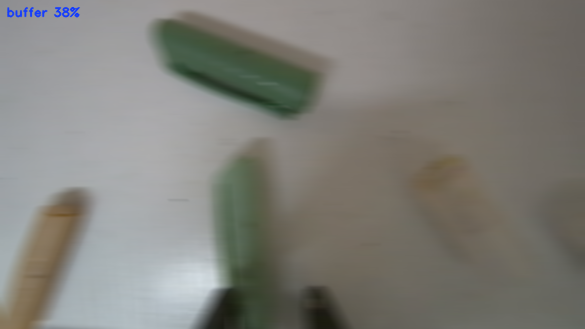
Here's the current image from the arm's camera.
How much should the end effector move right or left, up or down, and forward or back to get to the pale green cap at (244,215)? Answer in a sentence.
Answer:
Travel 0.7 centimetres to the left, 2.7 centimetres up and 1.1 centimetres forward.
